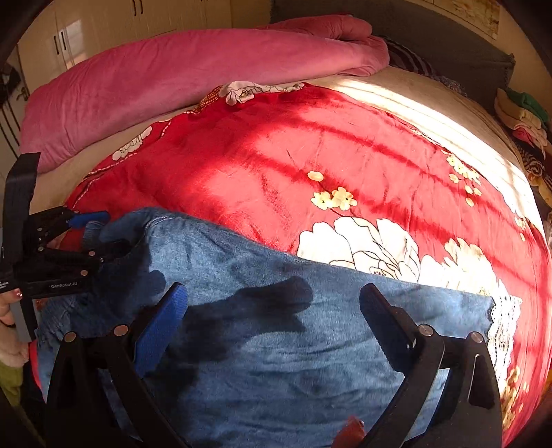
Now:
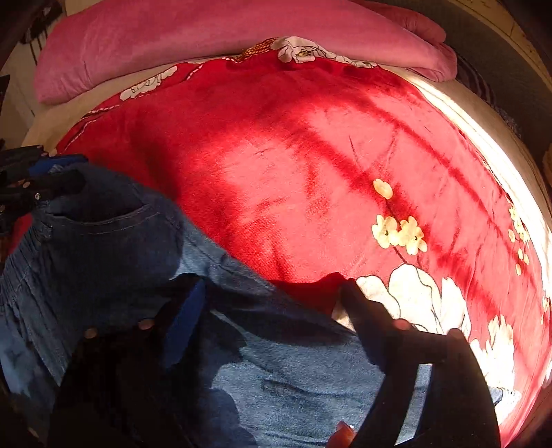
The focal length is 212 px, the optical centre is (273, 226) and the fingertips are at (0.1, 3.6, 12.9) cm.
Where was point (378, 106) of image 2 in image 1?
[306, 120]
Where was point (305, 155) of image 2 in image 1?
[258, 170]
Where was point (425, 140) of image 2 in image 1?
[349, 132]
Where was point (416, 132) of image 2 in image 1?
[340, 129]
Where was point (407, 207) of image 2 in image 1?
[336, 182]
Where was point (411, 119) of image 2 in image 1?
[336, 120]
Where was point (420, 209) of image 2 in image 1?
[347, 181]
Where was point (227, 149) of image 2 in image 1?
[207, 178]
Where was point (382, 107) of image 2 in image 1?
[310, 119]
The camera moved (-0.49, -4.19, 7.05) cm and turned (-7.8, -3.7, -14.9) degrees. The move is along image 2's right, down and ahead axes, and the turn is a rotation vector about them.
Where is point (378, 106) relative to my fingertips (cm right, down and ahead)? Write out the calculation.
In image 1: (306, 120)
Lens distortion: too large to triangulate
Estimated depth ≈ 19.1 cm
Right of the camera ≈ 11.9 cm
Down from the camera ≈ -13.7 cm
Offset = (right, down, depth) - fingertips = (11.9, -13.7, 19.1) - (0.1, 3.6, 12.9) = (11.8, -17.3, 6.2) cm
Would the fingertips close on that exact spot? no
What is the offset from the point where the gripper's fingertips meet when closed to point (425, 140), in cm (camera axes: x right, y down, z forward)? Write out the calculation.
In image 1: (349, 132)
Lens distortion: too large to triangulate
Estimated depth ≈ 17.6 cm
Right of the camera ≈ 16.9 cm
Down from the camera ≈ -9.6 cm
Offset = (right, down, depth) - fingertips = (16.9, -9.6, 17.6) - (0.1, 3.6, 12.9) = (16.8, -13.2, 4.7) cm
Would the fingertips close on that exact spot? no
